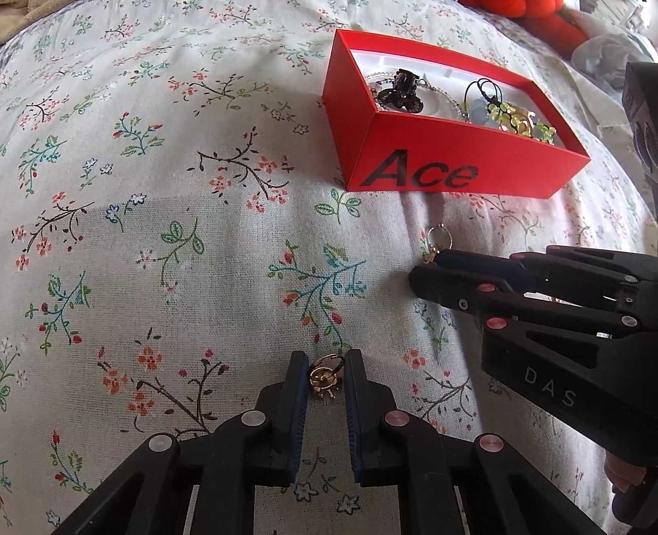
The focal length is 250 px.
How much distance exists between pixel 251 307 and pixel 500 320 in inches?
3.91

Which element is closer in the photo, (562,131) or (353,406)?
(353,406)

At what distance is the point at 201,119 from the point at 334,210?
0.106 meters

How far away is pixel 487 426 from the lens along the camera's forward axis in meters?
0.124

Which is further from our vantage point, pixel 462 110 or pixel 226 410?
pixel 462 110

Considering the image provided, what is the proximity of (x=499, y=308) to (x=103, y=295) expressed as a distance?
166mm

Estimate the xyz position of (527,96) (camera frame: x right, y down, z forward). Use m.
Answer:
(0.170, -0.156, 0.184)

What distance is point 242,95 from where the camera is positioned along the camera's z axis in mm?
173

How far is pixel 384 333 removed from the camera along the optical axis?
136mm

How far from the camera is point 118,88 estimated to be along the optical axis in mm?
159

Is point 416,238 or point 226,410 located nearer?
point 226,410

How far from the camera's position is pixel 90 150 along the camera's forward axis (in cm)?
13.6

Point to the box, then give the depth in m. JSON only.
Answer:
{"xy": [452, 173], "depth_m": 0.159}

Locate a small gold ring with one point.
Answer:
(324, 377)

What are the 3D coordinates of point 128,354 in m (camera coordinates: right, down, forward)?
(-0.086, 0.033, 0.105)

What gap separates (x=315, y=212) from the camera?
5.94 inches

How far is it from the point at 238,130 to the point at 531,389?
0.615 ft

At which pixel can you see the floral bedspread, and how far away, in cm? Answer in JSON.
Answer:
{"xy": [164, 205], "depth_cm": 13.2}

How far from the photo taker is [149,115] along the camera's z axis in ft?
0.507

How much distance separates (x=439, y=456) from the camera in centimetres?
6.2
